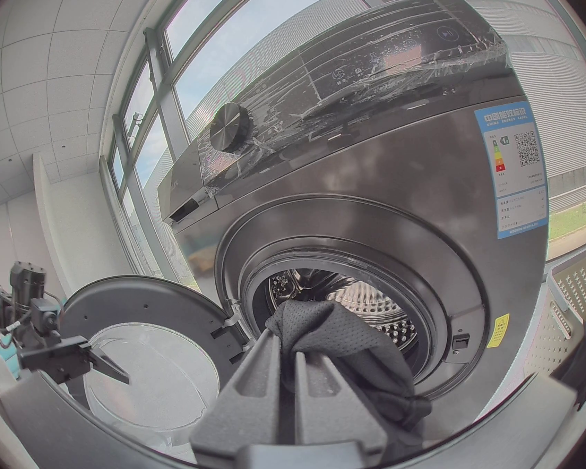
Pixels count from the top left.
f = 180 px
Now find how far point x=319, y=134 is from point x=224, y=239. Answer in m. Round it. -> The distance is about 0.21 m.
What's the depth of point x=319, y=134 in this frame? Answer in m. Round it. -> 0.15 m, roughly.
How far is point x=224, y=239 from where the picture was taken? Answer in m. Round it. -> Estimated at 0.28 m.
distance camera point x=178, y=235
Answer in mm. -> That's 356 mm.
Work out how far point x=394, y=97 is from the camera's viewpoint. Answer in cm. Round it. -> It's 11 cm away.
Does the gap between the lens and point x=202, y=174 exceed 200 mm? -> Yes.
